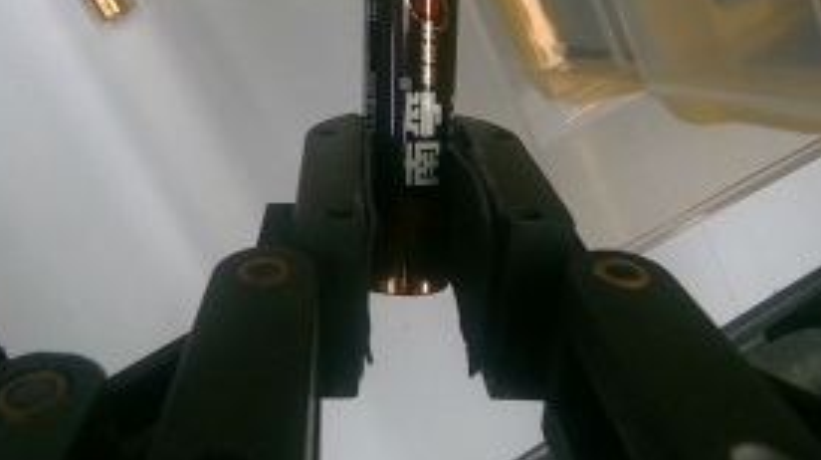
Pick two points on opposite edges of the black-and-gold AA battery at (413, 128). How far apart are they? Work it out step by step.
Real size ~ 1.4 cm
Endpoints: (365, 128), (452, 128)
Size in pixels = 452 - 365 = 87 px
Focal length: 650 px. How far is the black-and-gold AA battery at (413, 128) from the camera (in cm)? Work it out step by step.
Depth = focal length * real size / size in pixels = 650 * 1.4 / 87 = 10.5 cm
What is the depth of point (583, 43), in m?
0.279
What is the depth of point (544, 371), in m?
0.082
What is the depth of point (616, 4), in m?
0.212
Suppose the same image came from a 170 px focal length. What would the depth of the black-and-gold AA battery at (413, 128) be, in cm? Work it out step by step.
Depth = focal length * real size / size in pixels = 170 * 1.4 / 87 = 2.7 cm
